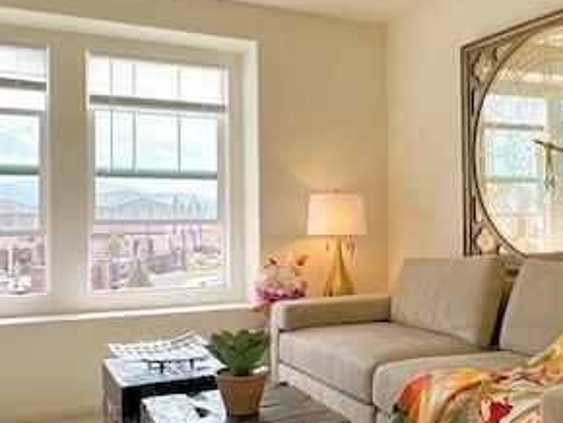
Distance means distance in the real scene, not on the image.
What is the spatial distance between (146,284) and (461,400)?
103 inches

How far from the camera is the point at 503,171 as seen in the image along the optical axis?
3.28m

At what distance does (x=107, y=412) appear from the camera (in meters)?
2.68

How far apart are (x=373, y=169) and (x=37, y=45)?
7.45 ft

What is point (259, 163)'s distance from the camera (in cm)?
419

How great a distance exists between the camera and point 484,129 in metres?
3.41

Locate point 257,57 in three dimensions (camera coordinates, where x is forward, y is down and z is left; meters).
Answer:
(4.20, -1.02, 0.14)

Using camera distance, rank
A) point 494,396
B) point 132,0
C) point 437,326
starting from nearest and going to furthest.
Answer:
point 494,396 → point 437,326 → point 132,0

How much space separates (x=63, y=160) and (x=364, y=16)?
2175 mm

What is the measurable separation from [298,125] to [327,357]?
1.85m

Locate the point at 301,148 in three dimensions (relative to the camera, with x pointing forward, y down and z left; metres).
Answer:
(4.28, -0.43, -0.15)

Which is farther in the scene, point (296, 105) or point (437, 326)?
point (296, 105)

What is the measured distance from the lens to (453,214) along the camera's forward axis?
12.3 feet

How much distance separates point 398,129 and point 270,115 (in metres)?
0.90

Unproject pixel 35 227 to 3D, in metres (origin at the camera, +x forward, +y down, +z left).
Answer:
(3.99, 0.10, 1.44)

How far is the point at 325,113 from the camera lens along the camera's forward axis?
14.3 feet

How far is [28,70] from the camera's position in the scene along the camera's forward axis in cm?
401

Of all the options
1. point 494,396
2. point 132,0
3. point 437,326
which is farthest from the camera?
point 132,0

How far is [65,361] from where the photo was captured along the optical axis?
376cm

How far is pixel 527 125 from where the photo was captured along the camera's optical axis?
3.10 meters

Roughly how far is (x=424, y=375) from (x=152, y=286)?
2.36 metres

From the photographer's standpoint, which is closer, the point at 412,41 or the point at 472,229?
the point at 472,229

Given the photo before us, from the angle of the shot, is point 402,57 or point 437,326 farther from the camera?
point 402,57
